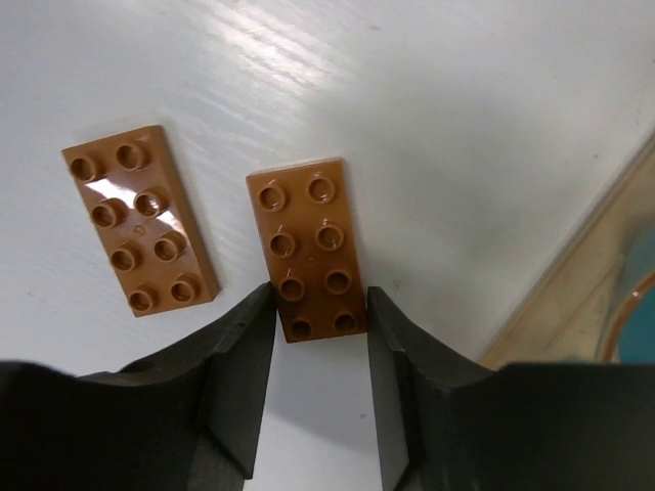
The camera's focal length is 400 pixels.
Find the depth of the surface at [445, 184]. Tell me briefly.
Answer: The depth of the surface at [445, 184] is 136mm.
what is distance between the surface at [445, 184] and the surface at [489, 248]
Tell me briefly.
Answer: The surface at [445, 184] and the surface at [489, 248] are 29mm apart.
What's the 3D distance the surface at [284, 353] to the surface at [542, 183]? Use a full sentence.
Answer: The straight-line distance between the surface at [284, 353] and the surface at [542, 183] is 114mm.
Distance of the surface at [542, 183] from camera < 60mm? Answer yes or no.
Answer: no
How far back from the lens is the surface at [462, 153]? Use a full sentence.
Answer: Seen from the camera, the surface at [462, 153] lies at a depth of 133mm.
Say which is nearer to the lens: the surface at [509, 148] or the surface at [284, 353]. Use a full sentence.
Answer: Between the surface at [284, 353] and the surface at [509, 148], the nearer to the camera turns out to be the surface at [509, 148].
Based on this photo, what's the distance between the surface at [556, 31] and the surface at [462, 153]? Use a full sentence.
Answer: distance from the surface at [556, 31] to the surface at [462, 153] is roughly 44mm
